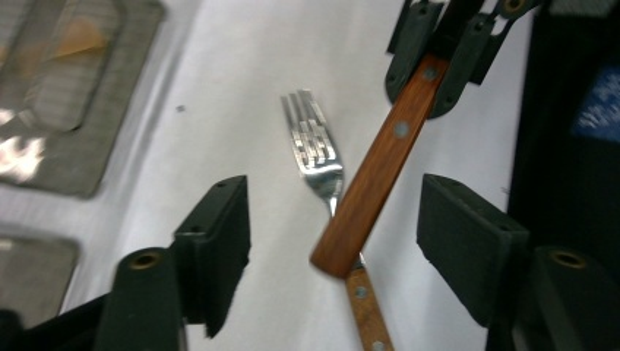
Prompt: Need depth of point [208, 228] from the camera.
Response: About 2.8 in

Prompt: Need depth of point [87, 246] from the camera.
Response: About 7.7 in

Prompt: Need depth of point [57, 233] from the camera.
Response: About 7.8 in

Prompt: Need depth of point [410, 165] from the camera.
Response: About 7.2 in

